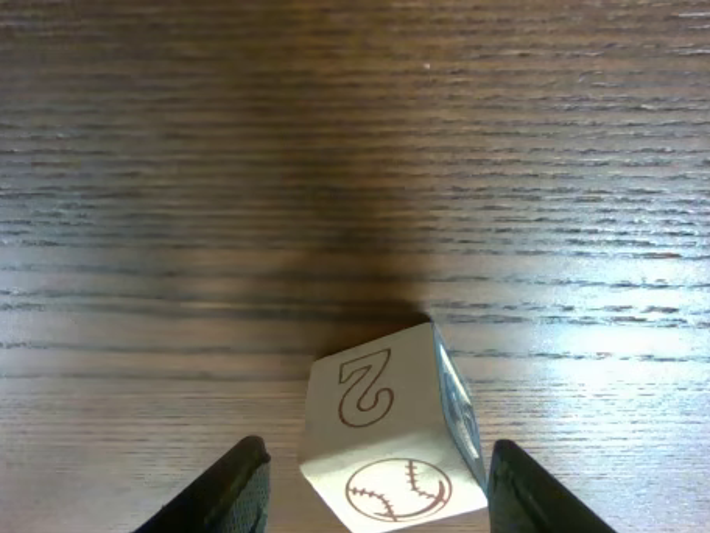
In the end effector's own frame, reaching the baseball block at (388,444) takes a move of 3 mm to the right, 6 mm up and 2 mm back.
